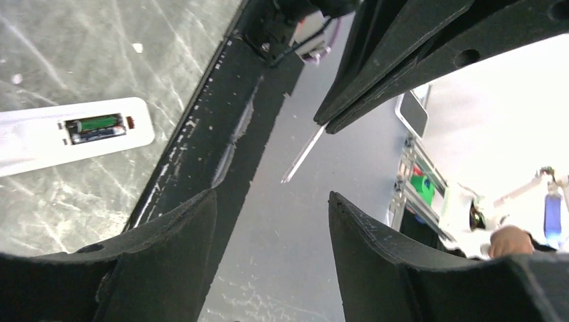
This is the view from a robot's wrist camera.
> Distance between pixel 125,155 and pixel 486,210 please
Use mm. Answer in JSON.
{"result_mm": 899}
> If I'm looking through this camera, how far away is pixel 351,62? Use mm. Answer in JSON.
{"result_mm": 165}
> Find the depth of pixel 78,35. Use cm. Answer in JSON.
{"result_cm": 27}
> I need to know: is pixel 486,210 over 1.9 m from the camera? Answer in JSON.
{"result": false}
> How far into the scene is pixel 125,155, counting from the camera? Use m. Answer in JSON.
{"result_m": 0.29}
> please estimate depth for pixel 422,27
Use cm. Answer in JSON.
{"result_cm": 12}
